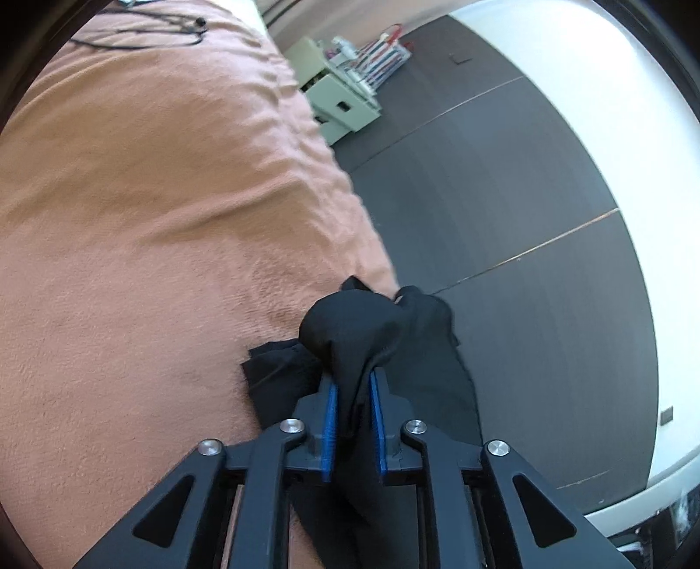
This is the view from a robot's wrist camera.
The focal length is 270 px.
<question>How far is the salmon bedspread seen at (153,210) from me, looking through this camera? In m, please. No need to be exact. Write "skip" for anything that's not in the picture.</question>
<answer>about 0.12 m</answer>
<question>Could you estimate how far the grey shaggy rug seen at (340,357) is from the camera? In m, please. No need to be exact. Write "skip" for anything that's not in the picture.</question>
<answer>skip</answer>
<question>Point to the pale green cabinet, then give the depth in m. Write "skip" for anything that's not in the picture.</question>
<answer>(341,105), 0.93 m</answer>
<question>How much distance separates the camera from the dark floor seen at (503,197)? In m, please. No need to be exact. Write "skip" for anything that's not in the picture.</question>
<answer>about 0.86 m</answer>
